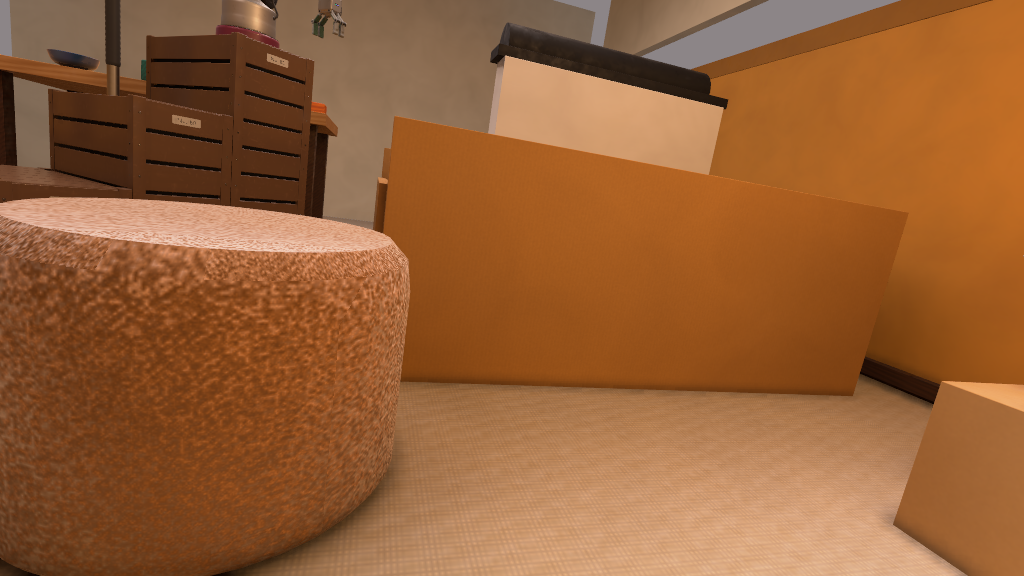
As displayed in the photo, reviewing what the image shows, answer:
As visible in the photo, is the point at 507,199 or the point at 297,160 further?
the point at 297,160

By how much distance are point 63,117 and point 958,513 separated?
2355 millimetres

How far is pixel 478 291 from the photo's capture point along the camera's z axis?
50.80 inches

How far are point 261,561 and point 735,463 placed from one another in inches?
38.60

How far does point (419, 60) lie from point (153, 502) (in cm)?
534.6

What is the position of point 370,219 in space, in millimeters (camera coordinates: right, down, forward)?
(-1580, -765, 5382)

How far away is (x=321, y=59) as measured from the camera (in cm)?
490.7

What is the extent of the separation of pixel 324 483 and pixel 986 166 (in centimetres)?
232.3

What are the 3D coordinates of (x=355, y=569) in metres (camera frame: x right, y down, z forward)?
(-0.215, 0.387, 0.662)

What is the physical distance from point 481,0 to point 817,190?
13.944 ft

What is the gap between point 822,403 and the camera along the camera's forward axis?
1628 mm

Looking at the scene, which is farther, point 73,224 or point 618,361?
point 618,361

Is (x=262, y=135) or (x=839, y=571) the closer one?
(x=839, y=571)

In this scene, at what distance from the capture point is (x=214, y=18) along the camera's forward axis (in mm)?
4596

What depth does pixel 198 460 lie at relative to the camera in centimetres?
56.5

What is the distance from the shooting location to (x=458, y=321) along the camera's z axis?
50.96 inches

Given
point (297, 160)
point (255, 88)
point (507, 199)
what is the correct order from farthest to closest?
point (297, 160)
point (255, 88)
point (507, 199)

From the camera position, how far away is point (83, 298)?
50.4cm

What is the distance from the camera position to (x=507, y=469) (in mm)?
956

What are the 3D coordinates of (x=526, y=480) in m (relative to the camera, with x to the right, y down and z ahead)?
(0.028, 0.371, 0.929)

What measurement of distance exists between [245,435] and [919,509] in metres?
1.185

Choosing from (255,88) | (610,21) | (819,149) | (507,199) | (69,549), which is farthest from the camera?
(610,21)

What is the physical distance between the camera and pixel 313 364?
0.622 m
